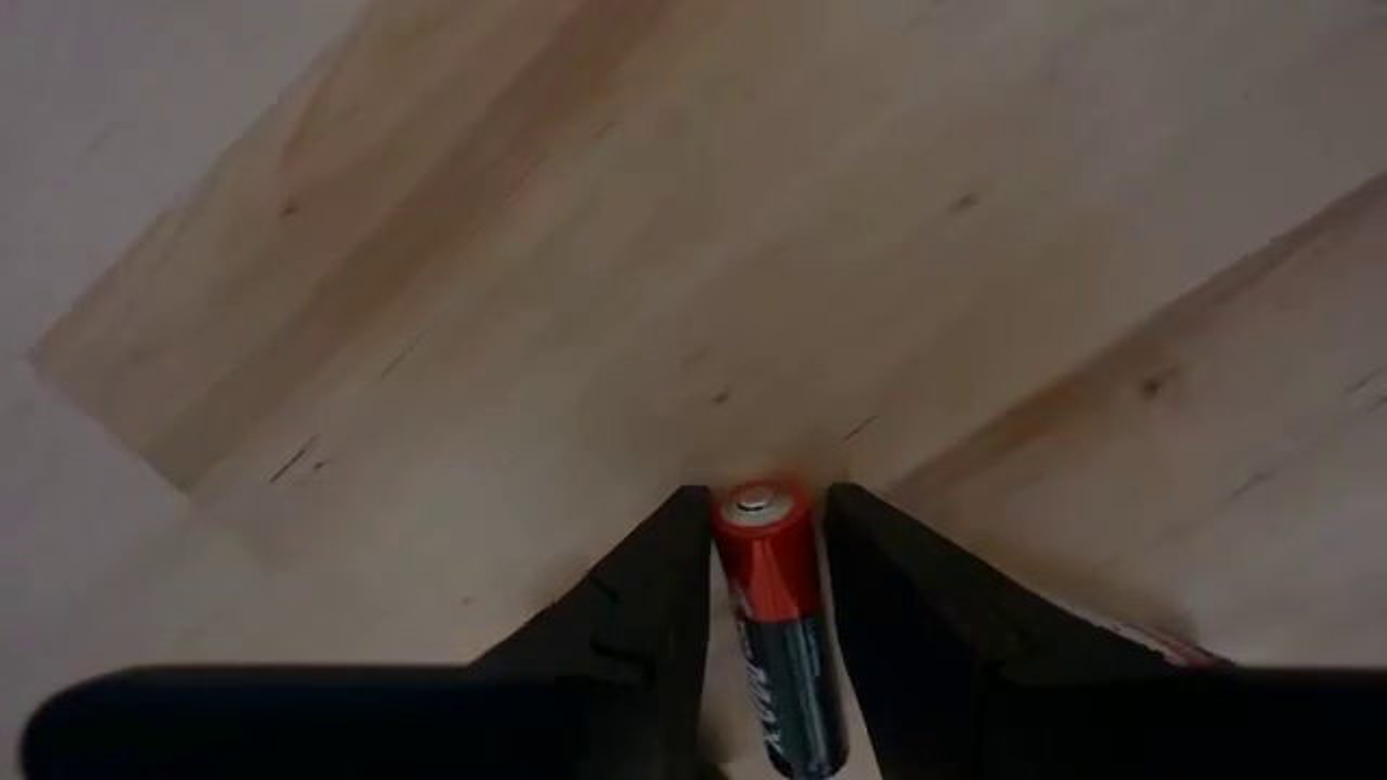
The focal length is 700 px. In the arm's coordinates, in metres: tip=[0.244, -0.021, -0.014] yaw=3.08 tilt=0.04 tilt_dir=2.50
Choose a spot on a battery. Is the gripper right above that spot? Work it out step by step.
Battery: pixel (776, 629)
Where the gripper would land: (763, 518)
Error right in the picture ≈ 0.001 m
Error up in the picture ≈ -0.009 m
Picture right, in the arm's axes = (cos(yaw), sin(yaw)) = (cos(3.08), sin(3.08)) = (-0.998, 0.062)
Picture up, in the arm's axes = (-sin(yaw), cos(yaw)) = (-0.062, -0.998)
Move = error right × picture right + error up × picture up = 0.001 × (-0.998, 0.062) + (-0.009) × (-0.062, -0.998) = (0.000, 0.009) m
New position = tip + move = (0.244, -0.021) + (0.000, 0.009) = (0.244, -0.012) m
Distance to move = √(0.000² + 0.009²) = 0.009 m
Lined up (within 0.02 m)? 0.009 < 0.02, so yes
